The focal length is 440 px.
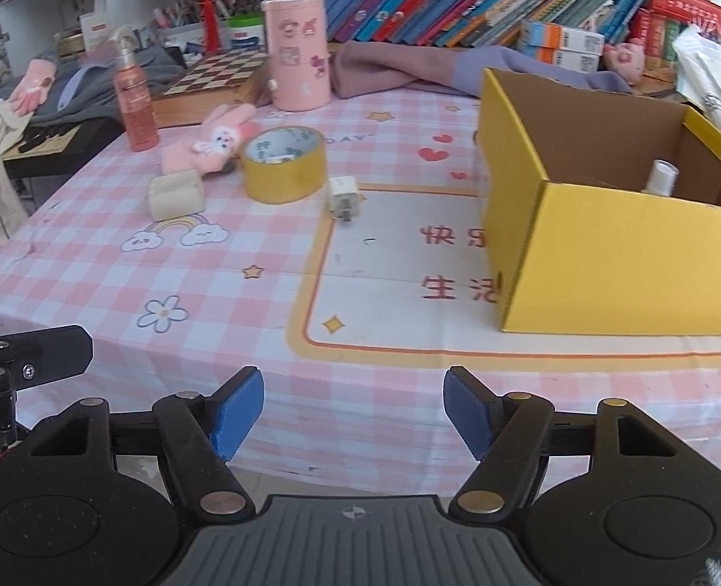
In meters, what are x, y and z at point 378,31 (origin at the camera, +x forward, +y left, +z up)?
(0.700, -0.035, 0.475)

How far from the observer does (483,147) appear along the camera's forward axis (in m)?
0.366

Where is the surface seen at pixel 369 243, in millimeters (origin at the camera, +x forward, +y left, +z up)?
(358, -7, 40)

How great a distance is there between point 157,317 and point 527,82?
1.242 feet

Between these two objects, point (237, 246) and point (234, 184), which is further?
point (234, 184)

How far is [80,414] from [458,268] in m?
0.296

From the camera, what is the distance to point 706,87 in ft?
1.417

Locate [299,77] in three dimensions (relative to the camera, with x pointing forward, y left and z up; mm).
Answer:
(537, 81, 289)

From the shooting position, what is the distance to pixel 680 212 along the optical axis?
20.0cm

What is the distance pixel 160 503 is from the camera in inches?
2.12

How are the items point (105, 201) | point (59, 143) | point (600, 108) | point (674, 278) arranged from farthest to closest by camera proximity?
point (59, 143)
point (105, 201)
point (600, 108)
point (674, 278)

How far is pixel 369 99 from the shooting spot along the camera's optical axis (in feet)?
1.978

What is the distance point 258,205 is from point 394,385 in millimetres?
228

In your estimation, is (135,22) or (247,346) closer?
(247,346)

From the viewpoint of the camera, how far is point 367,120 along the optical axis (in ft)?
1.788

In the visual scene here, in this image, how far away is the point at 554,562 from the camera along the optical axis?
45mm

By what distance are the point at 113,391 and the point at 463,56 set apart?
25.07 inches

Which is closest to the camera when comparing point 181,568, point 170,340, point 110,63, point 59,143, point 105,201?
point 181,568

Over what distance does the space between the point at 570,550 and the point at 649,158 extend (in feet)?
1.558

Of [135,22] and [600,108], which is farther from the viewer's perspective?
[135,22]

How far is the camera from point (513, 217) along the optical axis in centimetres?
26.4

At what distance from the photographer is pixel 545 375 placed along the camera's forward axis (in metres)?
0.262
